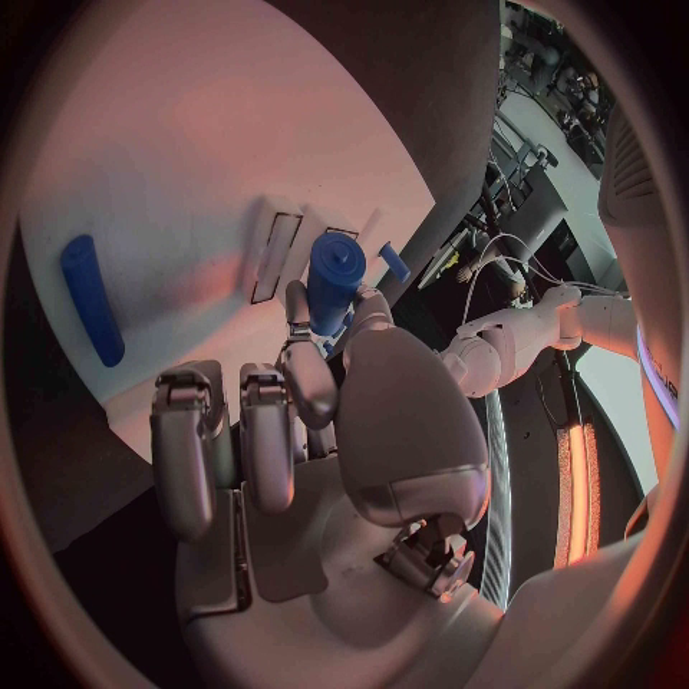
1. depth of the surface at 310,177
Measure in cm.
9.3 cm or so.
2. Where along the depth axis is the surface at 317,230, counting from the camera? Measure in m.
Close to 0.106 m.
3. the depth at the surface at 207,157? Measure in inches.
About 2.0 in from the camera.
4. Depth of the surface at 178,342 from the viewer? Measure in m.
Roughly 0.102 m.
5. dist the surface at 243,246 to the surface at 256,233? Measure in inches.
Close to 0.4 in.
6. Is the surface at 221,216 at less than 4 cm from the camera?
no
